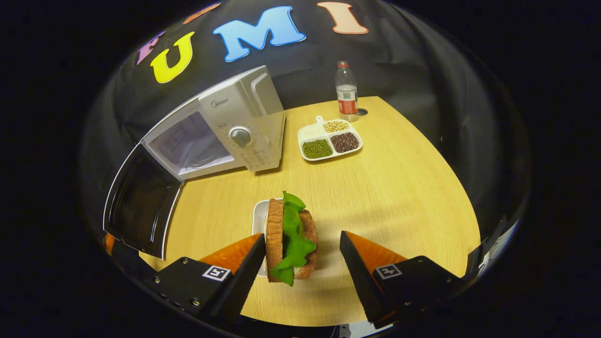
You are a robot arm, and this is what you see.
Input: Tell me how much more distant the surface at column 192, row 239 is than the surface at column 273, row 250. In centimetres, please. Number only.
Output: 16.6
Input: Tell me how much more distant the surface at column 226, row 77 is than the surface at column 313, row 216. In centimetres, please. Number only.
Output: 17.2
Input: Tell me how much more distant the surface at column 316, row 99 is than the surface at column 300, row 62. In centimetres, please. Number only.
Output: 12.6
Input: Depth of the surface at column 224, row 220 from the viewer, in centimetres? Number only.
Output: 30.9
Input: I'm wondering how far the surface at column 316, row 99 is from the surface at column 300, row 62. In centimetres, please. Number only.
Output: 20.1
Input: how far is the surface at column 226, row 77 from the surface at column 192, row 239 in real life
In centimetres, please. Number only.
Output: 67.9
